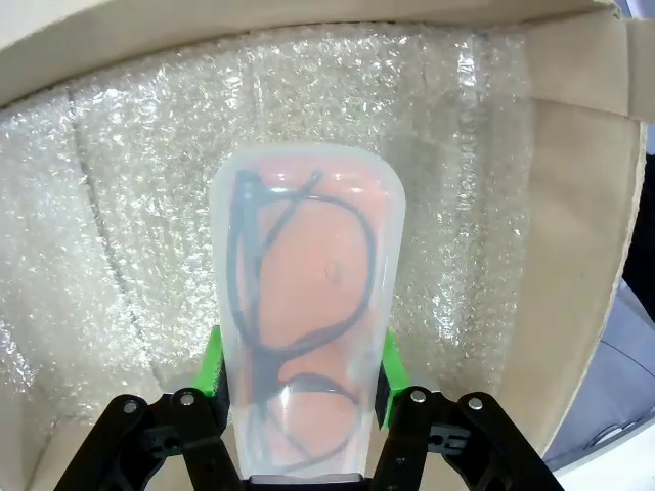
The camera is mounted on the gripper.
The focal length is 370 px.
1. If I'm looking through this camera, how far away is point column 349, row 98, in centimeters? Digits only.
16.3
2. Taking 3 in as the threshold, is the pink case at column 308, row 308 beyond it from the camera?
Yes
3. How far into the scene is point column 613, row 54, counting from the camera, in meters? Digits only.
0.093
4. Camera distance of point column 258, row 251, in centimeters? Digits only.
10.8
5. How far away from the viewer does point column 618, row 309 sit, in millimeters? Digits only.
1413
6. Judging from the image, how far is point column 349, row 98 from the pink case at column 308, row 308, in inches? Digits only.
4.1
